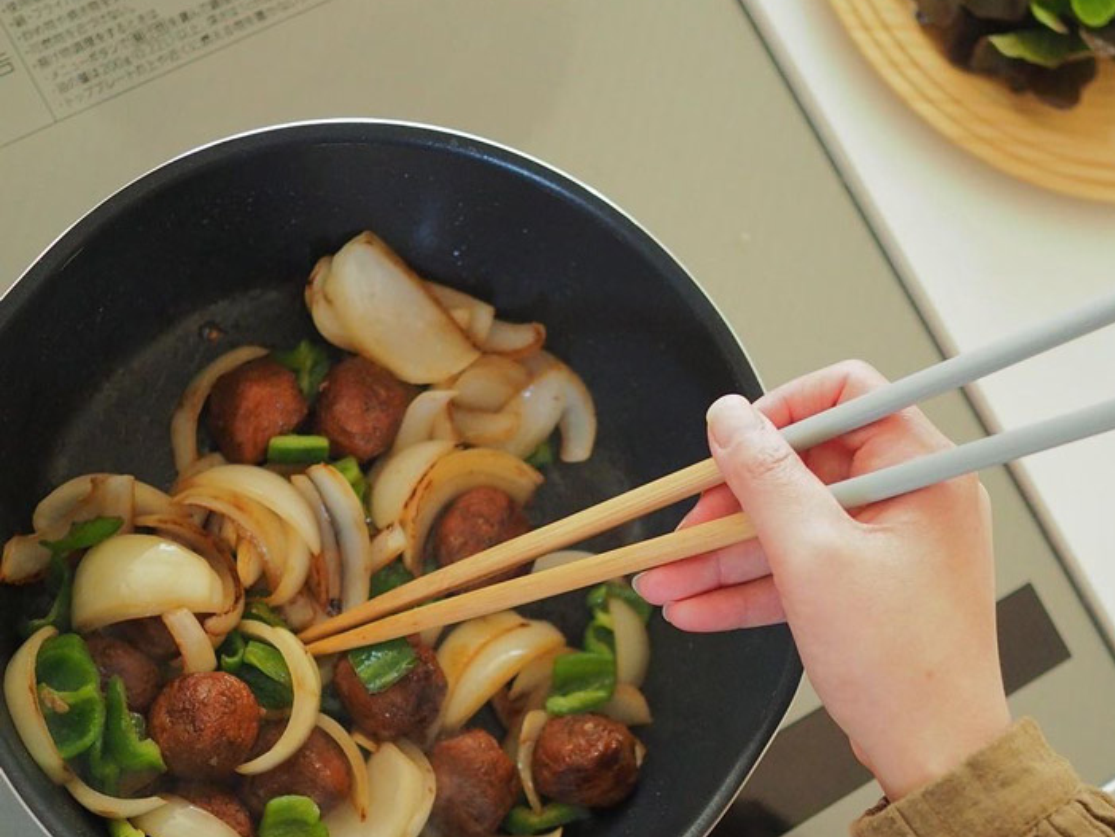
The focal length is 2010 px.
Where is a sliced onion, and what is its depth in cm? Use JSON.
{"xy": [387, 314], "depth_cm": 72.4}
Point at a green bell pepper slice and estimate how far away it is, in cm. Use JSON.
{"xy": [70, 694], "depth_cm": 64.4}
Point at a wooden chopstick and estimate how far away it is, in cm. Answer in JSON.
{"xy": [742, 522], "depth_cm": 61.0}
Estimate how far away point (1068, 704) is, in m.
0.747
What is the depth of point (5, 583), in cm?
65.5
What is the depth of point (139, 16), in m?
0.721
